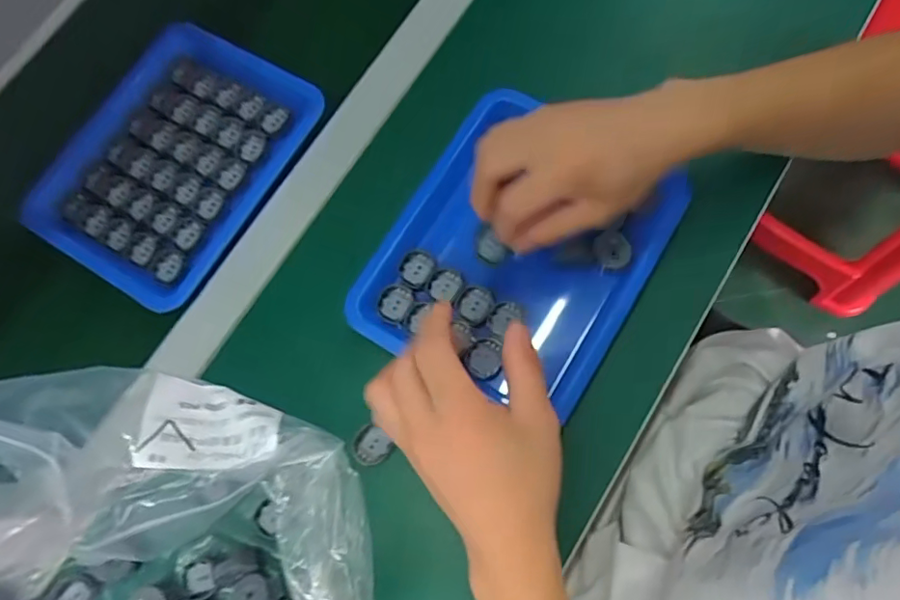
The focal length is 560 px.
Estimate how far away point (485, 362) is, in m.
0.39
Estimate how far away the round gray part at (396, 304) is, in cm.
42.1
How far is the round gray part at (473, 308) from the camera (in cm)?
41.2
